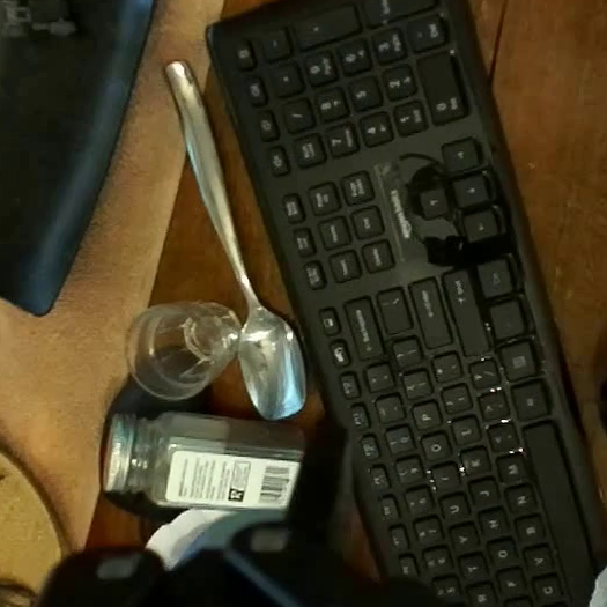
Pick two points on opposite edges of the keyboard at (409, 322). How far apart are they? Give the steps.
Actual size ≈ 13.7 cm
Edges: (307, 354), (540, 282)
Size in the image = √((540 - 307)² + (354 - 282)²) = 244 px
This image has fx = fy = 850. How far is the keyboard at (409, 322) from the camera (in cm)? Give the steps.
Depth = focal length × actual size / size in the image = 850 × 13.7 / 244 = 47.7 cm
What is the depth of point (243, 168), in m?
0.488
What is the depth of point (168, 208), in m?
0.500
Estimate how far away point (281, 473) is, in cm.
47.8
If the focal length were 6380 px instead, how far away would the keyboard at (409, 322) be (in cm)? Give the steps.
Depth = focal length × actual size / size in the image = 6380 × 13.7 / 244 = 358.2 cm
